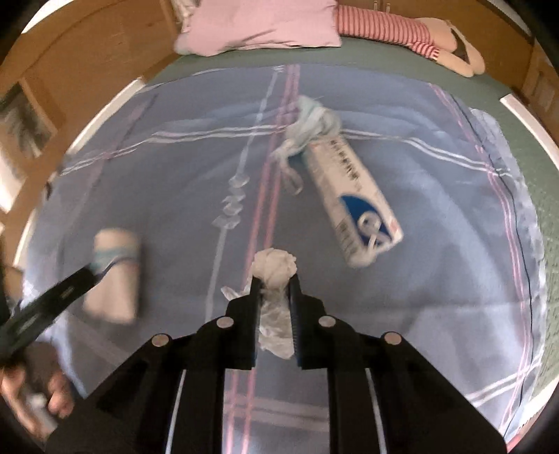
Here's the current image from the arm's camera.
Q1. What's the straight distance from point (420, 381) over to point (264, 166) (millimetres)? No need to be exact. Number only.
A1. 242

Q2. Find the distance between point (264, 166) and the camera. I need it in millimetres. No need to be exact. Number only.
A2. 244

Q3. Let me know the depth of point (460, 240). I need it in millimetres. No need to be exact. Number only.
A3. 169

